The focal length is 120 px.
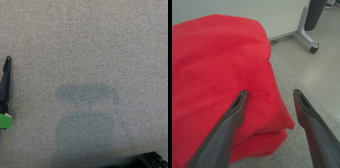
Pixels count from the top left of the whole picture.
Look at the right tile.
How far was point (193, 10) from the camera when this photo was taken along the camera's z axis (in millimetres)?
445

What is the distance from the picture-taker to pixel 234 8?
1.628 ft

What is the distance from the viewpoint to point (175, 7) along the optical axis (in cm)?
41.5

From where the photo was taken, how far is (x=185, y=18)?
17.96 inches

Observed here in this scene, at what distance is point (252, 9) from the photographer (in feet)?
1.755
